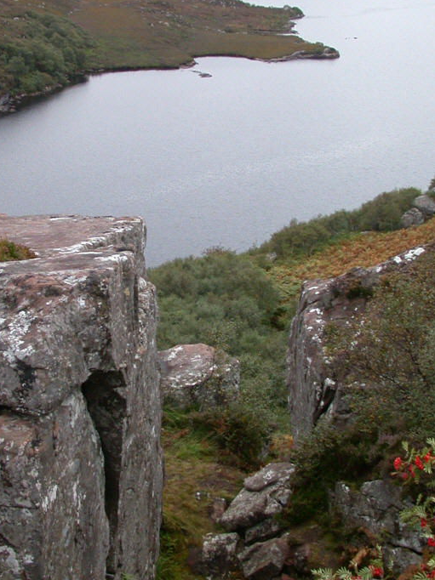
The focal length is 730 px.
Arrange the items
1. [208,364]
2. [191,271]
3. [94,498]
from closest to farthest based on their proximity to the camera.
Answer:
[94,498]
[208,364]
[191,271]

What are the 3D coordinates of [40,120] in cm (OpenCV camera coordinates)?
(-1735, -1664, 7029)

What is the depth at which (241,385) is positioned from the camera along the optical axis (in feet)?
76.3

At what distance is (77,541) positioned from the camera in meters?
8.84

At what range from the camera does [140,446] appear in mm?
11276

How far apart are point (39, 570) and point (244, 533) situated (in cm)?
729

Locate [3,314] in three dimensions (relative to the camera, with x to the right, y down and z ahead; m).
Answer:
(-2.45, 0.28, 8.29)

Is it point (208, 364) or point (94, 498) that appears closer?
point (94, 498)

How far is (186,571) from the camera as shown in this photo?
1369 centimetres

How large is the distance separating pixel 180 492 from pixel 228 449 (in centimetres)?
286

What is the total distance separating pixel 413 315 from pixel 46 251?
7.04 metres

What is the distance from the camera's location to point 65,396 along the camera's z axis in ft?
27.6

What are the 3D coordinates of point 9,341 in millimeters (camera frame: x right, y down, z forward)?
(-2296, 569, 7997)

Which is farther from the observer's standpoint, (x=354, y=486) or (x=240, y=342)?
(x=240, y=342)

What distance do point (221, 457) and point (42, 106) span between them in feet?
215

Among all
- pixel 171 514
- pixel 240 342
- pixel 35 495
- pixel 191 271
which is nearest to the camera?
pixel 35 495

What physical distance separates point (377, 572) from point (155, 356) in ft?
21.4

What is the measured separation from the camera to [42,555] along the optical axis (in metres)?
7.83

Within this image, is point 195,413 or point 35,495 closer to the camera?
point 35,495

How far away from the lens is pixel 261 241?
53845 millimetres

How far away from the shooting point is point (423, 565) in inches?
297

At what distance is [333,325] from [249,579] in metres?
5.75

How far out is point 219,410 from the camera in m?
20.3
